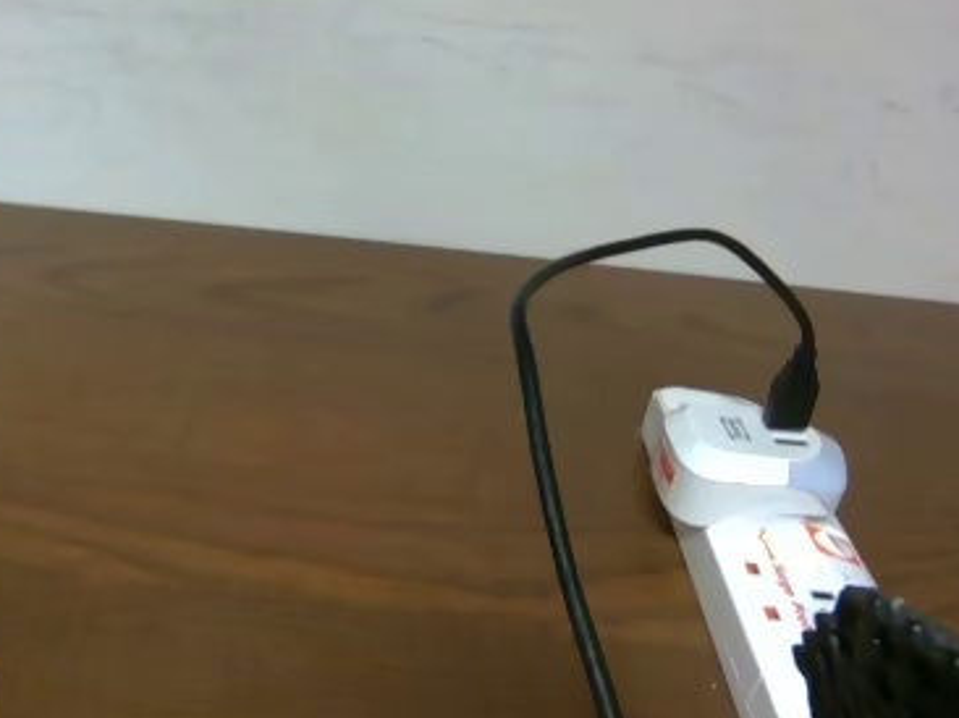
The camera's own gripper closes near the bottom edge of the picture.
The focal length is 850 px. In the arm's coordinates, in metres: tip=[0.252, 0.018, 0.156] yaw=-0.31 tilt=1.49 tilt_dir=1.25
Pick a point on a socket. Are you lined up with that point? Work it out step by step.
Socket: at (774, 638)
Where the gripper would land if it went straight down: below the image
Error right in the image ≈ 0.146 m
Error up in the image ≈ 0.143 m
Image right, in the arm's axes = (cos(yaw), sin(yaw)) = (cos(-0.31), sin(-0.31)) = (0.952, -0.305)
Image up, in the arm's axes = (-sin(yaw), cos(yaw)) = (0.305, 0.952)
Move = error right × image right + error up × image up = 0.146 × (0.952, -0.305) + 0.143 × (0.305, 0.952) = (0.183, 0.092) m
Goal = tip + move = (0.252, 0.018) + (0.183, 0.092) = (0.435, 0.110) m
Length of the move = √(0.183² + 0.092²) = 0.205 m
Lined up (within 0.02 m)? 0.205 ≥ 0.02, so no
